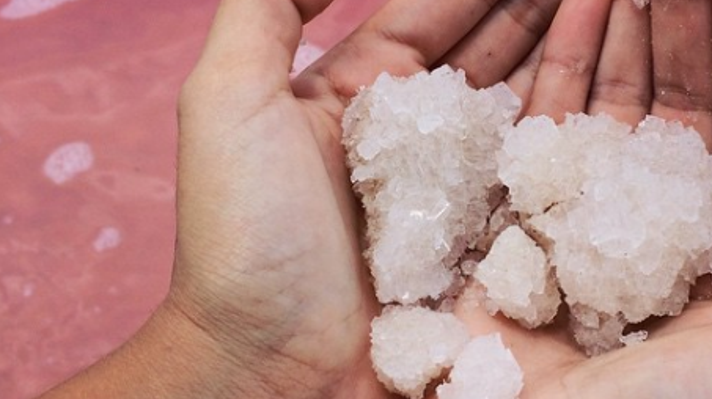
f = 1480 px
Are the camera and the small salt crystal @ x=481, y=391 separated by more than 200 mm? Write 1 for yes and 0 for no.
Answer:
1
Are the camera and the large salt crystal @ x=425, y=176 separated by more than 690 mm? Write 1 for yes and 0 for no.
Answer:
0
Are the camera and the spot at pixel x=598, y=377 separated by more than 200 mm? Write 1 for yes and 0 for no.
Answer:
1
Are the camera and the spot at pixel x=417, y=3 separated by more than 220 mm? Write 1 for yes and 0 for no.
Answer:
1
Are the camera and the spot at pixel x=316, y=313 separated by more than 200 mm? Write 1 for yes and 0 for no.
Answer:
1
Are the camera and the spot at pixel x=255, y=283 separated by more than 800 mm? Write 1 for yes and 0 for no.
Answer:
0
